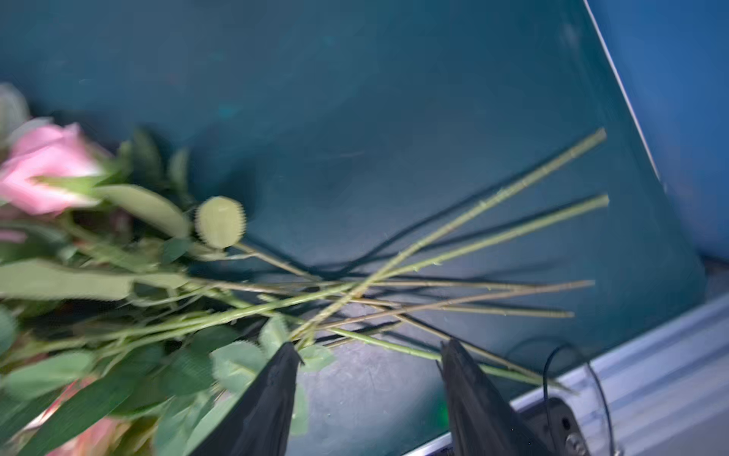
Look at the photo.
Lateral shift needed to align the end effector with the thick green rose stem at pixel x=596, y=138?
A) left 209 millimetres B) right 209 millimetres
Answer: B)
In the wrist image, what vertical offset does the thick green rose stem at pixel x=596, y=138 have from the end effector's pointing axis?
A) up 41 millimetres B) down 41 millimetres
Answer: A)
distance camera the thick green rose stem at pixel x=596, y=138
A) 236 millimetres B) 348 millimetres
Answer: A)
